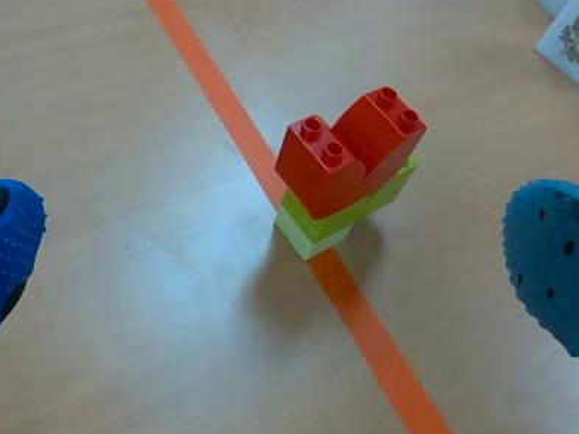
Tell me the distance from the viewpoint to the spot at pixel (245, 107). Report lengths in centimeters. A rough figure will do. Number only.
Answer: 39
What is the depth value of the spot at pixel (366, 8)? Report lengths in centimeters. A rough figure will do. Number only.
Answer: 47
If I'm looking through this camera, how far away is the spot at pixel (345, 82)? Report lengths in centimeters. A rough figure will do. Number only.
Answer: 42
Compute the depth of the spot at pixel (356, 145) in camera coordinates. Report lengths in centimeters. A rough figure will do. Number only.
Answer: 29
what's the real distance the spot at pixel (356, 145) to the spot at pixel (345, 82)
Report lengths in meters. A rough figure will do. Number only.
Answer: 0.14
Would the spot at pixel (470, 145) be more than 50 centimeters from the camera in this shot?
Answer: Nope
